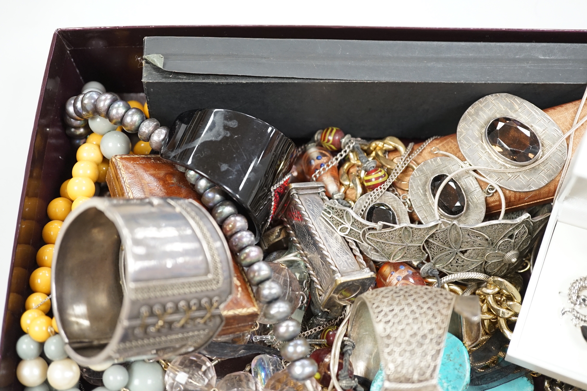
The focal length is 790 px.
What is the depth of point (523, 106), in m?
0.358
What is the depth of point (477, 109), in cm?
36.2
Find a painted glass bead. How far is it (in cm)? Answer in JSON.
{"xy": [398, 275], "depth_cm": 34.9}
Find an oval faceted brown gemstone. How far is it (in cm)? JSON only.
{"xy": [513, 139], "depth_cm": 35.2}
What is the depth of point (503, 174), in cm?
35.2
